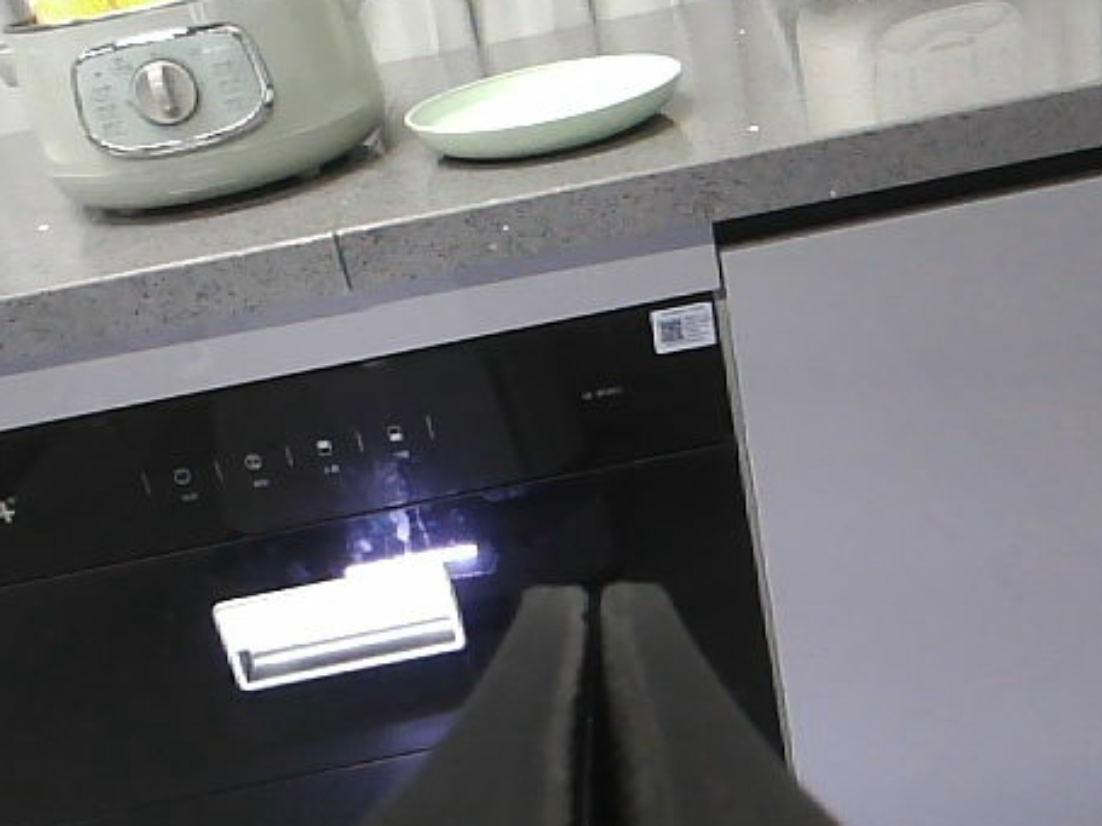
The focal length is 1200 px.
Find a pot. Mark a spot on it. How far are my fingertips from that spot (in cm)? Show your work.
Where the fingertips would meet: at (595, 679), depth ≈ 12.0 cm
Pot: at (221, 90), depth ≈ 78.4 cm
Ahead = object depth − fingertip depth = 78.4 − 12.0 = 66.4 cm
Right of the fingertips ≈ -24.1 cm
Down from the fingertips ≈ -21.8 cm
Straight-line distance = √(ahead² + right² + down²) = √(66.4² + (-24.1)² + (-21.8)²) = 73.9 cm
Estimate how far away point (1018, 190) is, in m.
0.761
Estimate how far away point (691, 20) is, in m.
1.212
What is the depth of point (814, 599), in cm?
87.9
